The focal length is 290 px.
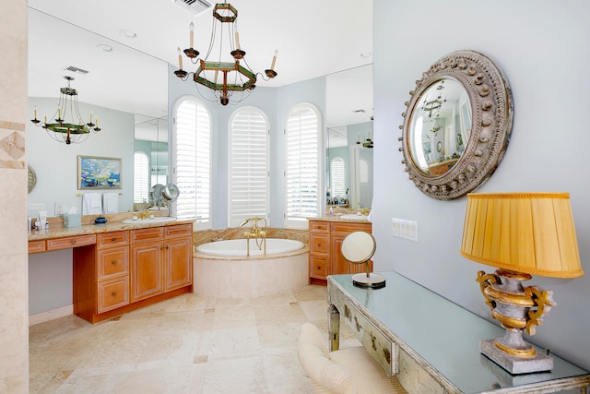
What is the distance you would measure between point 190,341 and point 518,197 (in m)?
2.70

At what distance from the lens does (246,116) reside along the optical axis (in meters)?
4.92

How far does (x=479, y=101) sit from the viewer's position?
1.27m

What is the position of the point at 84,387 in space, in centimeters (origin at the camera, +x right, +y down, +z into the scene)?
(-144, 130, 199)

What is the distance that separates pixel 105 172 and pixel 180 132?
1224 millimetres

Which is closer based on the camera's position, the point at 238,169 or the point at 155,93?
the point at 155,93

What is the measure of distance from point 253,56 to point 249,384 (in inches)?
146

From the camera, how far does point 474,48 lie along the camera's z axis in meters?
1.37

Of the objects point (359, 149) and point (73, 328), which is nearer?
point (73, 328)

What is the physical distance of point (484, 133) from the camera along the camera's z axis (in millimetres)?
1250

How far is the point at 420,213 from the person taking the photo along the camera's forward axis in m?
1.77

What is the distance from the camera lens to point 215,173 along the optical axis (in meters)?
4.74

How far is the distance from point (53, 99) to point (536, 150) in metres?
3.93

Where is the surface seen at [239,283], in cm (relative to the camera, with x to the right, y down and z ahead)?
(-71, 111, 372)

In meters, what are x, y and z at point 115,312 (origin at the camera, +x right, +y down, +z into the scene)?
(-1.92, 1.24, 3.12)

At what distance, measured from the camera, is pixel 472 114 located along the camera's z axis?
130cm

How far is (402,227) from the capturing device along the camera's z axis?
194 centimetres

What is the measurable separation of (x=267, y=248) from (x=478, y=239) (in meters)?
3.91

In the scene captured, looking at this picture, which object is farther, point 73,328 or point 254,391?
point 73,328

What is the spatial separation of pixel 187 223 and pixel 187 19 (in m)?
2.35

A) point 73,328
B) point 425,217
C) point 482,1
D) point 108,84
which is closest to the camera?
point 482,1

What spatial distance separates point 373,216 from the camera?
2.30m

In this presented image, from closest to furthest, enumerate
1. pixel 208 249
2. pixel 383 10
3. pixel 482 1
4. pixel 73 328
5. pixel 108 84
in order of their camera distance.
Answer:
pixel 482 1 < pixel 383 10 < pixel 73 328 < pixel 108 84 < pixel 208 249
